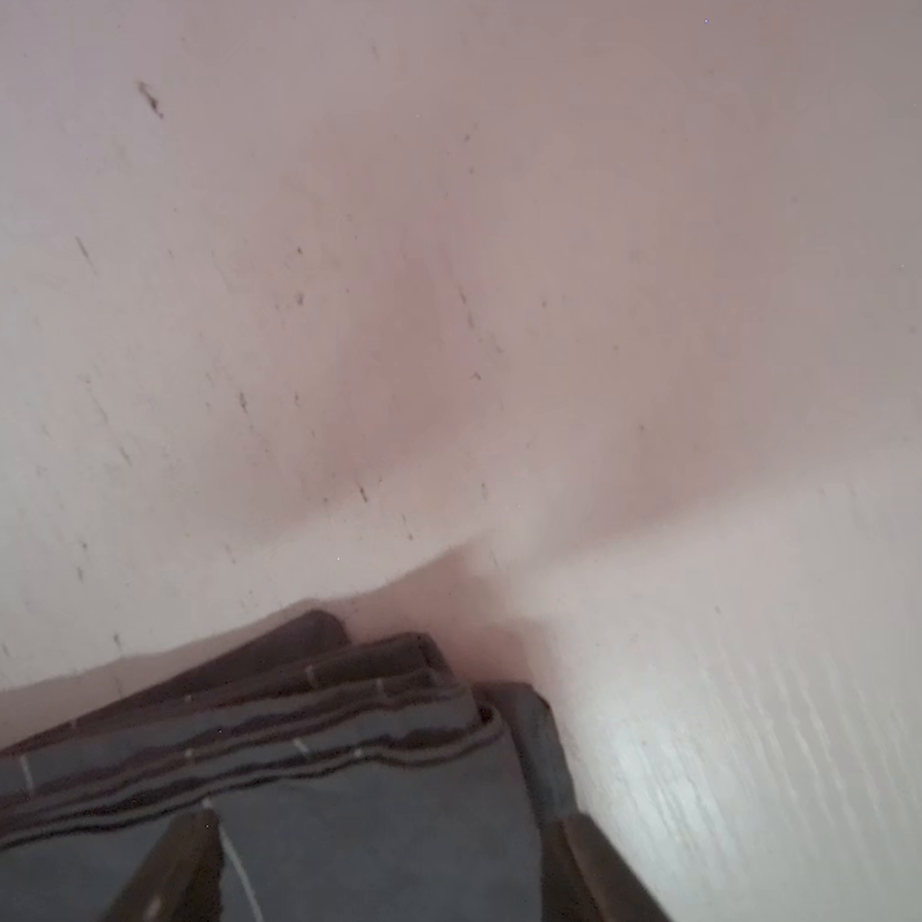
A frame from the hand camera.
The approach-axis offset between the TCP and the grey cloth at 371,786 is 3 centimetres.
